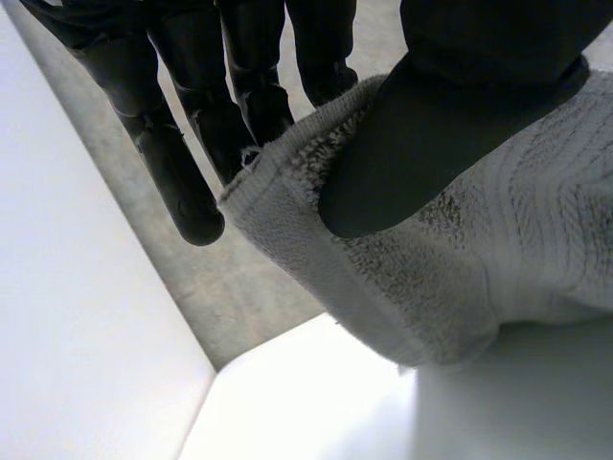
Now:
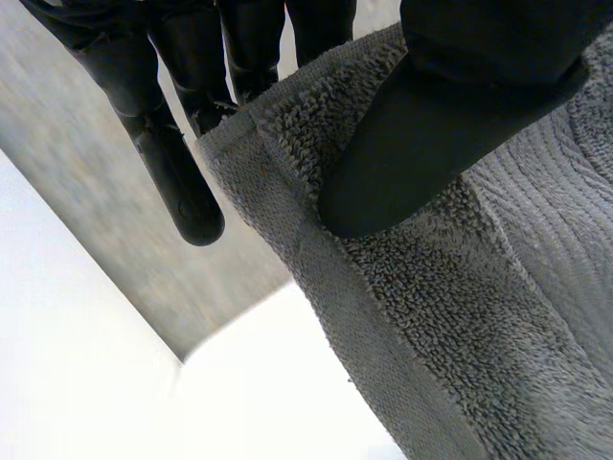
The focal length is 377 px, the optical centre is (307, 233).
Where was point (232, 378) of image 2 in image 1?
[267, 402]
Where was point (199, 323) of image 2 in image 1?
[241, 332]
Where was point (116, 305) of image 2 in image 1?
[156, 297]
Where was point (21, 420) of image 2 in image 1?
[13, 410]
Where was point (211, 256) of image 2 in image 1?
[263, 259]
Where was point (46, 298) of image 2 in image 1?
[79, 276]
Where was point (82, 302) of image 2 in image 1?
[119, 287]
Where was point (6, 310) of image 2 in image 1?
[30, 280]
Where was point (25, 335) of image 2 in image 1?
[44, 312]
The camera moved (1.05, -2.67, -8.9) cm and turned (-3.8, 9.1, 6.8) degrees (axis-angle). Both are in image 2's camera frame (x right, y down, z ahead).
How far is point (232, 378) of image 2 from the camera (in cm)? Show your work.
Match in image 1: (267, 402)
Lens distortion: small
With the camera's turn undone = (267, 402) rotated by (3.8, -9.1, -6.8) degrees = (226, 384)
Disparity in x = 226 - 232 = -6 px, too small to triangulate
Depth by eye ≈ 55.1 cm
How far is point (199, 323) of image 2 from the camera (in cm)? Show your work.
Match in image 1: (241, 332)
Lens distortion: small
With the camera's turn undone = (241, 332) rotated by (3.8, -9.1, -6.8) degrees = (190, 320)
Disparity in x = 190 - 199 = -9 px, too small to triangulate
Depth by eye ≈ 72.9 cm
